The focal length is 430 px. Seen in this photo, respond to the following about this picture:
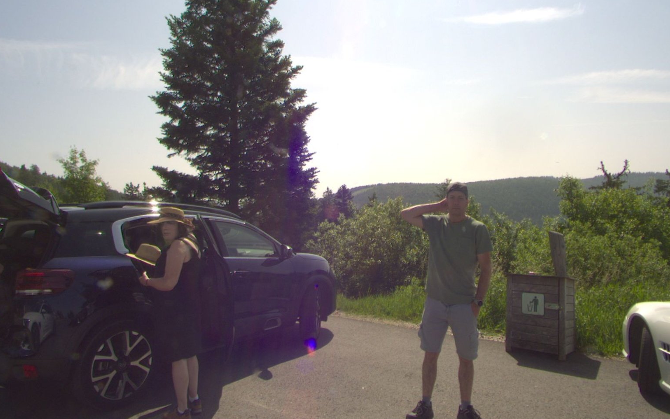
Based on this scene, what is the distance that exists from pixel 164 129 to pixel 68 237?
13.6 m

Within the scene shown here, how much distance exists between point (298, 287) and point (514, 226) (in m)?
17.2

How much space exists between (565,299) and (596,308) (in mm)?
1132

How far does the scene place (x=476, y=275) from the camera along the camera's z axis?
10.5 feet

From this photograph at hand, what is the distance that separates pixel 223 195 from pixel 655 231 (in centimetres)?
1418

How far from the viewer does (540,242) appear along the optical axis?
1355 cm

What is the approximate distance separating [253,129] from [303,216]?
3349 millimetres

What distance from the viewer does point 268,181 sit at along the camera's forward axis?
45.1ft

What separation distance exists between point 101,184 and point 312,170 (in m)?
9.79

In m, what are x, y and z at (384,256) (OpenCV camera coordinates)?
(2.75, 2.54, 24.05)

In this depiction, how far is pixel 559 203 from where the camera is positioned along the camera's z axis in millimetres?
16116

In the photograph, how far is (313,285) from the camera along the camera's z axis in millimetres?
6039

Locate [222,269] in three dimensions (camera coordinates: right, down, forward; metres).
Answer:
(-0.92, 0.47, 3.45)

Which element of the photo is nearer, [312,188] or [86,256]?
[86,256]

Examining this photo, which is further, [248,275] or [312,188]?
[312,188]

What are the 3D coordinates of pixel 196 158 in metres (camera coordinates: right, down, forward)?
(-5.05, -1.76, 15.44)

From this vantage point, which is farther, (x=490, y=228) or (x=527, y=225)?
(x=527, y=225)

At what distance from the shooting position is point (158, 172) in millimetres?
15184

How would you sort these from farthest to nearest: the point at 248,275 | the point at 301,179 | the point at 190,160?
the point at 190,160, the point at 301,179, the point at 248,275

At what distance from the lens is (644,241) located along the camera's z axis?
1181cm

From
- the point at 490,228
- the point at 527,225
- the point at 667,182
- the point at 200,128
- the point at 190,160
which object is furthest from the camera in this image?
the point at 667,182

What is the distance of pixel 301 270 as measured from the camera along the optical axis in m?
5.51

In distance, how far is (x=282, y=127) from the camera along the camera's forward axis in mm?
14158
